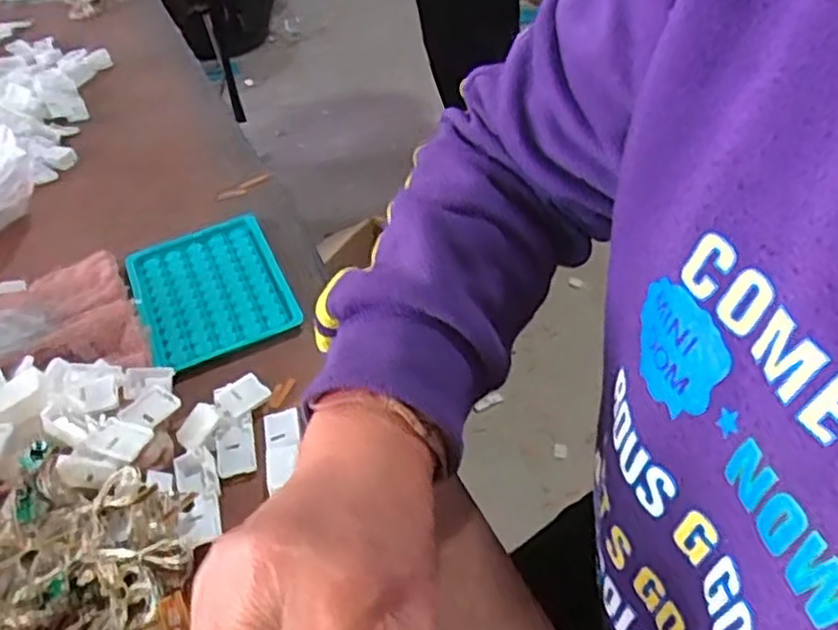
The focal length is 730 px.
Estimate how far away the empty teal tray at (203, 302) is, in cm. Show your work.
Edges: (140, 319), (281, 267)
Actual size: about 9.9 cm
Size in the image = sqrt((281 - 140)^2 + (319 - 267)^2) = 150 px
Depth = focal length * actual size / size in the image = 730 * 9.9 / 150 = 48.2 cm
